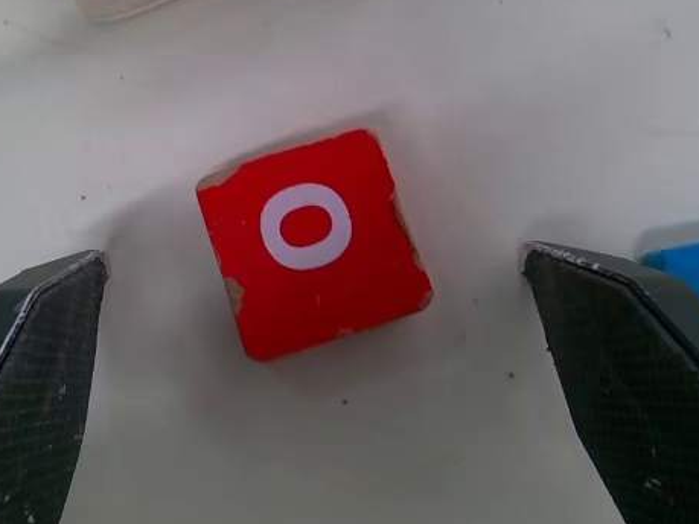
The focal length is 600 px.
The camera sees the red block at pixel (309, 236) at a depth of 10 cm.
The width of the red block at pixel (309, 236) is 3 cm.
